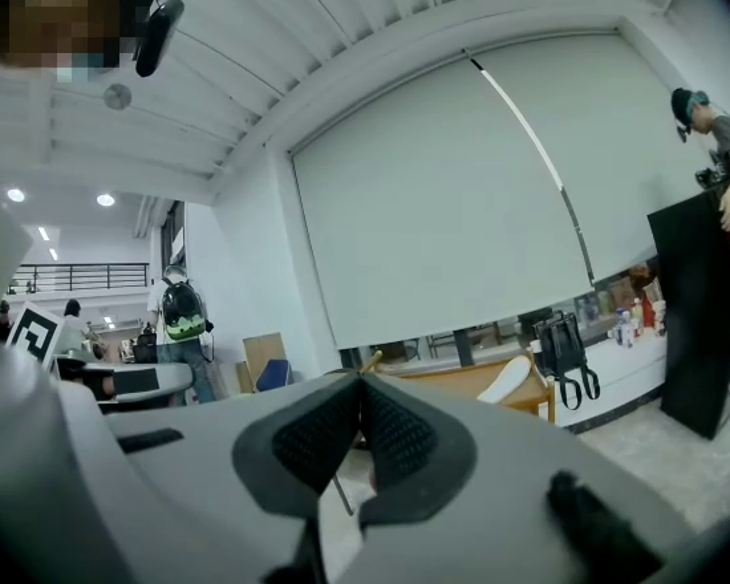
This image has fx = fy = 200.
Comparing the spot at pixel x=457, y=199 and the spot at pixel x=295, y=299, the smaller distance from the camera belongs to the spot at pixel x=457, y=199.
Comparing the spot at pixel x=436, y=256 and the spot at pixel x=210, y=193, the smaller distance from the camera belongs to the spot at pixel x=436, y=256.
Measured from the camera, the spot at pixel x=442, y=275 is 1170 millimeters away.
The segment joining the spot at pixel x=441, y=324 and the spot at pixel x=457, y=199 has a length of 772 millimeters.
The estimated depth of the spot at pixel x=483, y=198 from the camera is 1013 millimeters.
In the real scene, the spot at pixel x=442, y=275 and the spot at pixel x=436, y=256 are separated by 121 millimeters, point to point.
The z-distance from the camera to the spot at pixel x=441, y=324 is 1199 millimeters.
